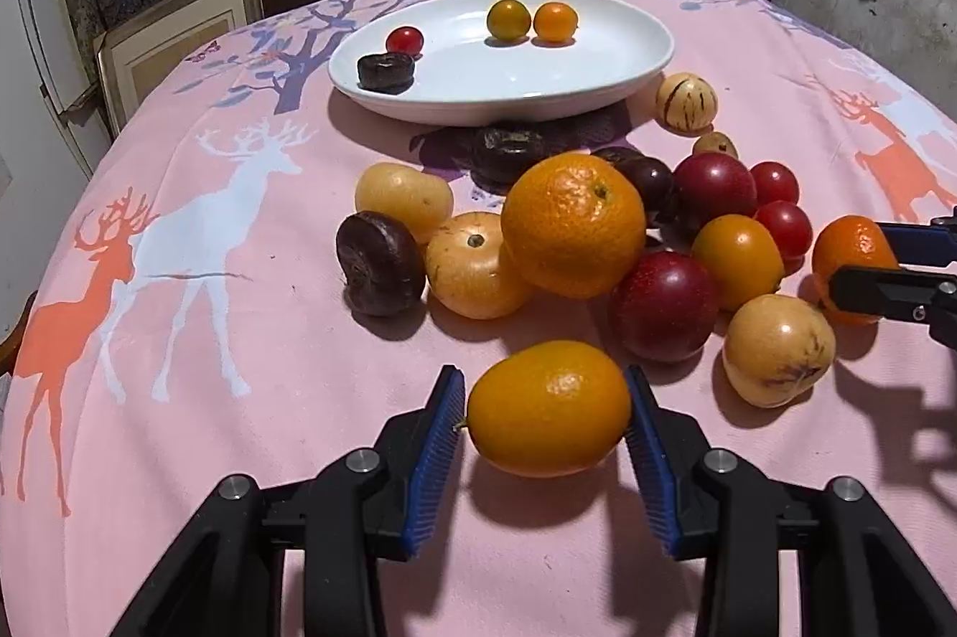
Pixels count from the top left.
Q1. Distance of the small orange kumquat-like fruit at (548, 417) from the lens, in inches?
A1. approximately 3.7 in

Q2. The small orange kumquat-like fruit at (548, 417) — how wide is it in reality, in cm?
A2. approximately 4.0 cm

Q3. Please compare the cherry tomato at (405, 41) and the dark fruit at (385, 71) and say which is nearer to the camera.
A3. the dark fruit

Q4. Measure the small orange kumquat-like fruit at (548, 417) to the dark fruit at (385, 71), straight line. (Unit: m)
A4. approximately 0.261 m

